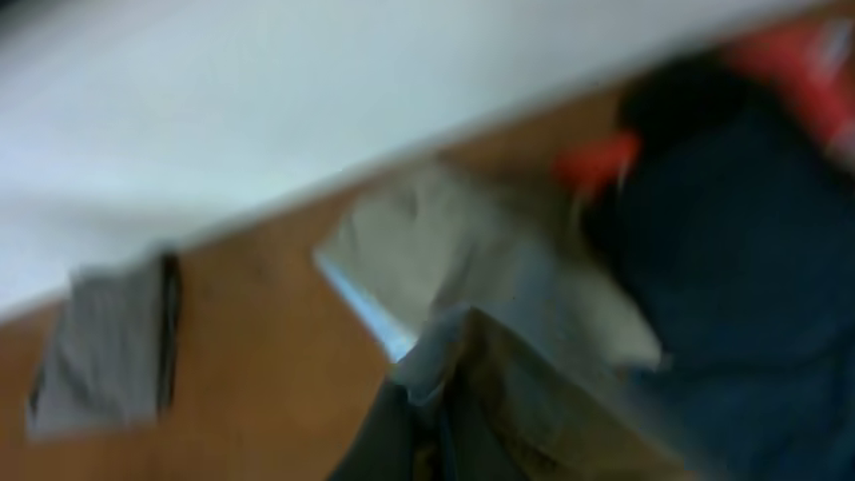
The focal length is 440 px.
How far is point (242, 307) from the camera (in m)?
0.676
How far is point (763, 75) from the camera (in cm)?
44.0
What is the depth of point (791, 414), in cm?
37.8
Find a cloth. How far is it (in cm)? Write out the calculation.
Position in the image: (102, 388)
Edge pixels: (97, 428), (110, 272)
Span in pixels = sqrt((110 - 97)^2 + (428 - 272)^2) = 157 px
Actual span ≈ 25.9 cm
Distance = focal length * actual span / span in pixels = 440 * 25.9 / 157 = 72.6 cm
